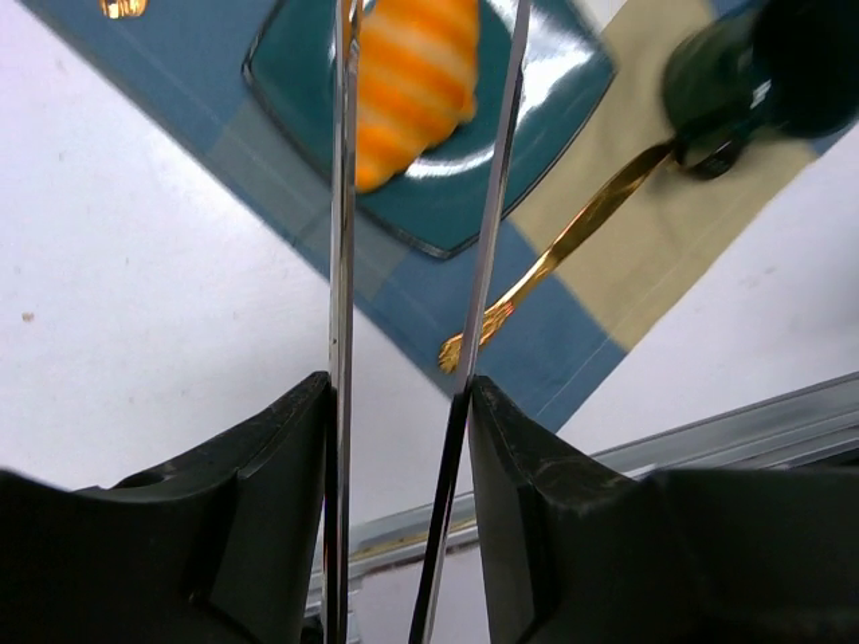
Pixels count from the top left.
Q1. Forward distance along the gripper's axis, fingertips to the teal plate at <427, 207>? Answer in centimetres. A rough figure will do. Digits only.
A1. 19

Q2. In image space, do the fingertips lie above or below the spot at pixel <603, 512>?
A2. Above

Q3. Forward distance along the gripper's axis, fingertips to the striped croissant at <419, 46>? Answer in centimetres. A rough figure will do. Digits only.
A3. 21

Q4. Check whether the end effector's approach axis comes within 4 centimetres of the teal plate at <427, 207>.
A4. No

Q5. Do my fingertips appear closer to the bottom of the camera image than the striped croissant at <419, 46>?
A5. Yes

